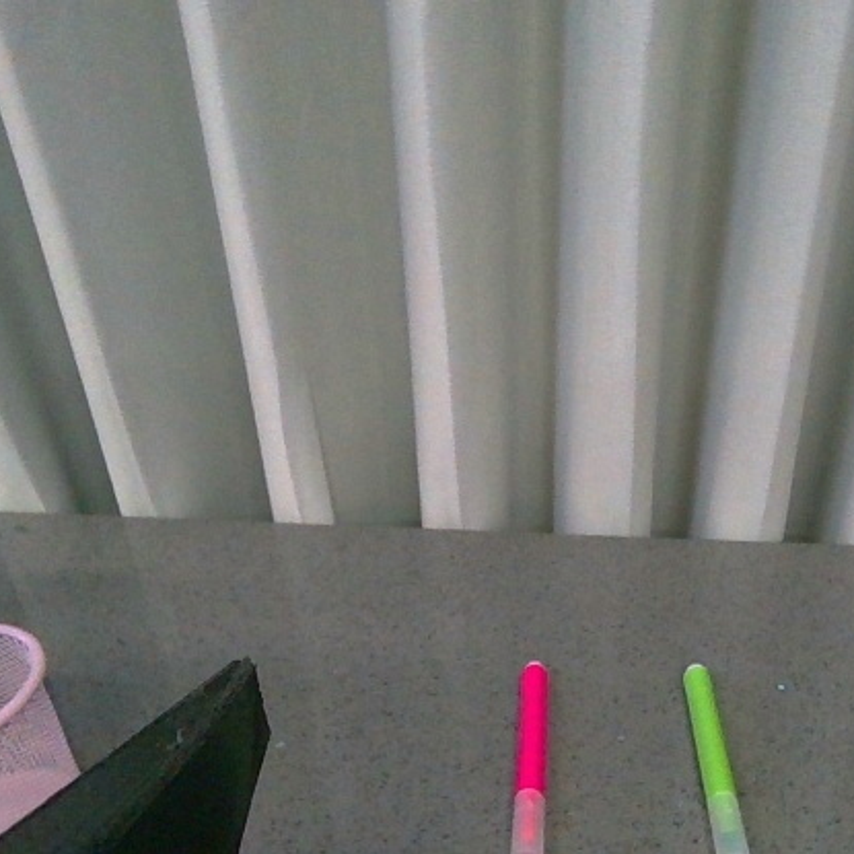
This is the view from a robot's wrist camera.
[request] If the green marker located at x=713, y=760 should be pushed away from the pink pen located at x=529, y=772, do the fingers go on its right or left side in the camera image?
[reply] left
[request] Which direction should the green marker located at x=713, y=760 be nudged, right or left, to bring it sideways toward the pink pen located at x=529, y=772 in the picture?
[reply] left
